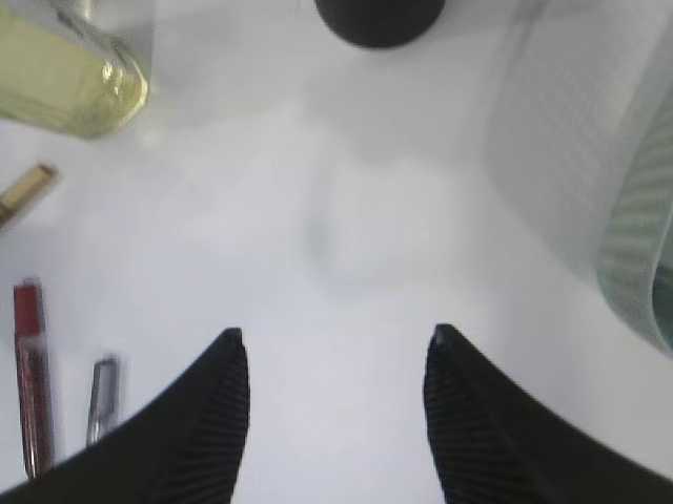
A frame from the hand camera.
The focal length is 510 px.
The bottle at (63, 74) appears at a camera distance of 24.5 cm.
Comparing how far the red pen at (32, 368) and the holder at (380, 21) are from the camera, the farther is the red pen.
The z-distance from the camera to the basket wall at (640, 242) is 22.2 cm.
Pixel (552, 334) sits 29.5 cm from the camera.
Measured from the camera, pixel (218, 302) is 31.5 cm away.
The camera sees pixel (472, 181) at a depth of 29.9 cm.
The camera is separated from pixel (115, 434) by 7.7 cm.
